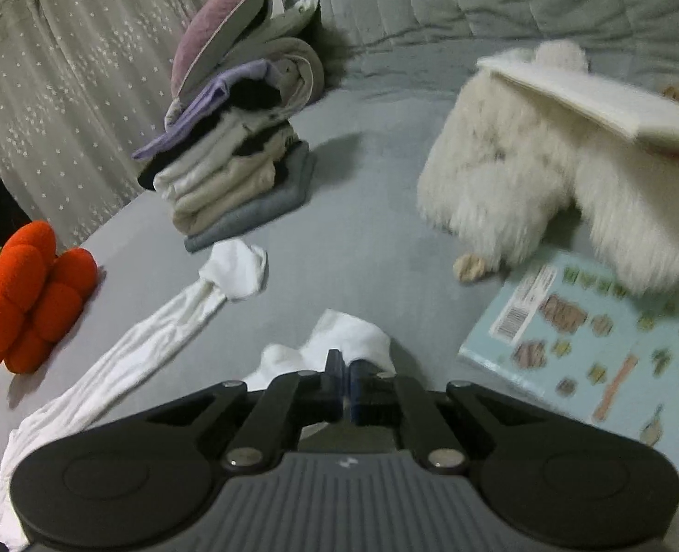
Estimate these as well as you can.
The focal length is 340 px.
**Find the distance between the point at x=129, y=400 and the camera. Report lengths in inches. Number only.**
11.5

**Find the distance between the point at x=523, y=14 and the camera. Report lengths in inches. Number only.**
11.6

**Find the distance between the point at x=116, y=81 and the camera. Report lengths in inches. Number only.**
67.8

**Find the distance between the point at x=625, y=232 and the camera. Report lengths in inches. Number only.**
4.5

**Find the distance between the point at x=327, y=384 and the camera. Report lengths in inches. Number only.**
4.0

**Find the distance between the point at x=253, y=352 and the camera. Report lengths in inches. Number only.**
10.5

